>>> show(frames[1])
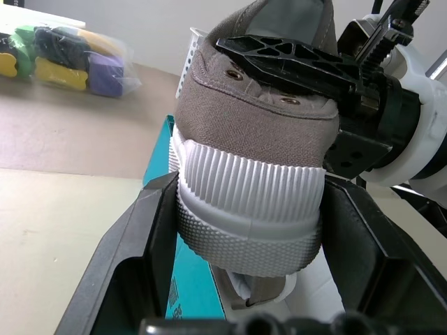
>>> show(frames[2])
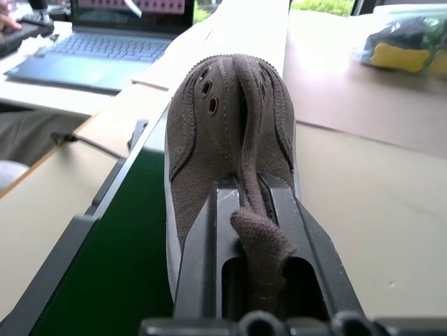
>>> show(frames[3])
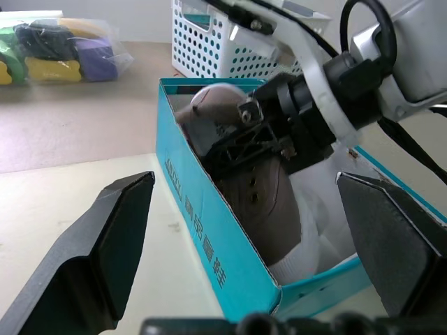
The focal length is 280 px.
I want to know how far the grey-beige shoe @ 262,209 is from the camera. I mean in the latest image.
7.3 in
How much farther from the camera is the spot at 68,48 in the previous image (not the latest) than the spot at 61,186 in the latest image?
11.9 in
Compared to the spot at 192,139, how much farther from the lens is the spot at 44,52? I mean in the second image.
17.2 in
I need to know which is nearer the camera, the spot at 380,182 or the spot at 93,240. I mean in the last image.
The spot at 93,240
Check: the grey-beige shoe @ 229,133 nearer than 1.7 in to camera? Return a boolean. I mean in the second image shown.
False
